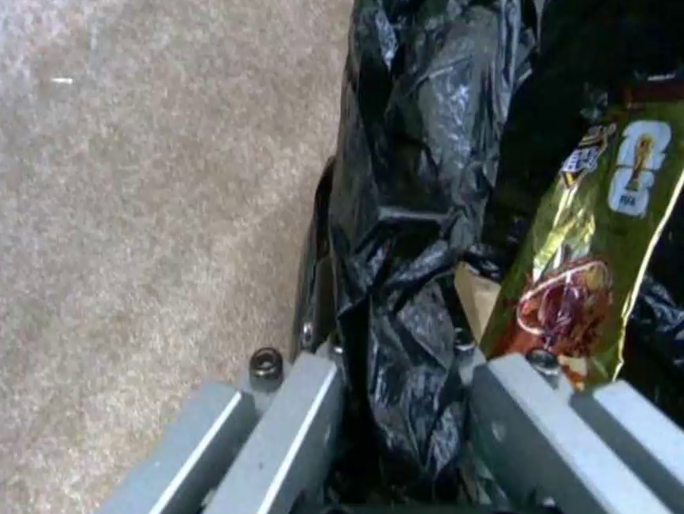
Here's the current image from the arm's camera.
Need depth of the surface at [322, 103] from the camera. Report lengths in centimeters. 39.0
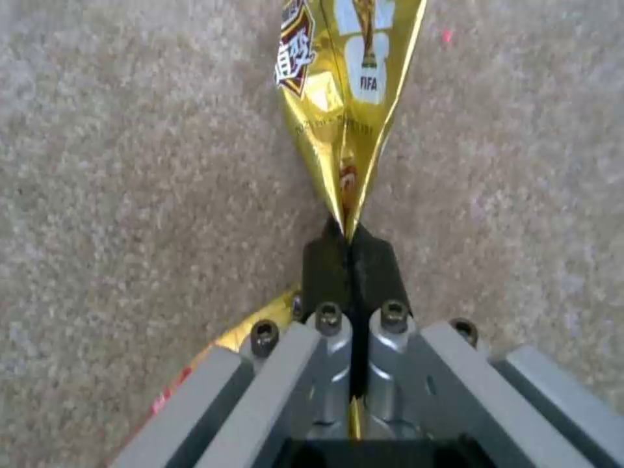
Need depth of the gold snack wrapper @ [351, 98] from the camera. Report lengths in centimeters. 12.6
